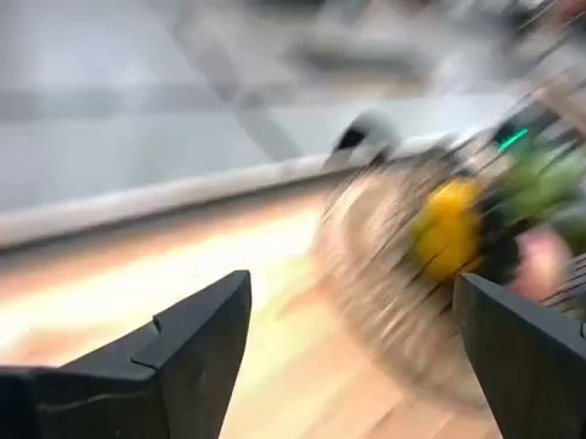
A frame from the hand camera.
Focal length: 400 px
Q1. What's the depth to the spot at (252, 338)?
A1. 0.380 m

Q2. The spot at (183, 267) — depth?
A2. 0.406 m

Q3. Looking at this photo, what's the depth of the spot at (275, 142)?
A3. 2.047 m

Q4. Is it the spot at (340, 237) or the spot at (479, 26) that's farther from the camera?
A4. the spot at (479, 26)

Q5. What is the distance between the camera and the spot at (446, 365)?
A5. 0.429 m

Q6. How far is the spot at (183, 267) located from the spot at (275, 142)?
A6. 1.701 m

Q7. Distance of the spot at (340, 237) relative to the spot at (446, 365)?
A7. 0.197 m

Q8. Is the spot at (60, 21) less than 3 m from the camera? (yes/no)
A8. yes

